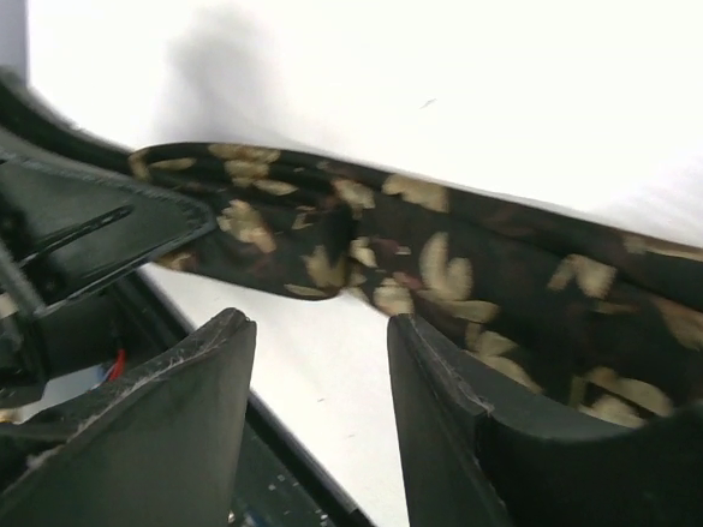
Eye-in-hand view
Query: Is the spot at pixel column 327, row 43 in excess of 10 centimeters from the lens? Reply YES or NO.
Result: YES
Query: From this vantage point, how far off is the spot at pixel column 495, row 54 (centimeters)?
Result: It's roughly 17.1 centimeters from the lens.
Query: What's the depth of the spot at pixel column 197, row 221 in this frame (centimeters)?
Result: About 22.2 centimeters from the camera.
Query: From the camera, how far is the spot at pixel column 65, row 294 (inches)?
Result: Roughly 8.3 inches.
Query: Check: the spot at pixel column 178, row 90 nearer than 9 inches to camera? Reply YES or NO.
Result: NO
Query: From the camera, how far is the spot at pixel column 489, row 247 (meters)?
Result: 0.179 meters from the camera.
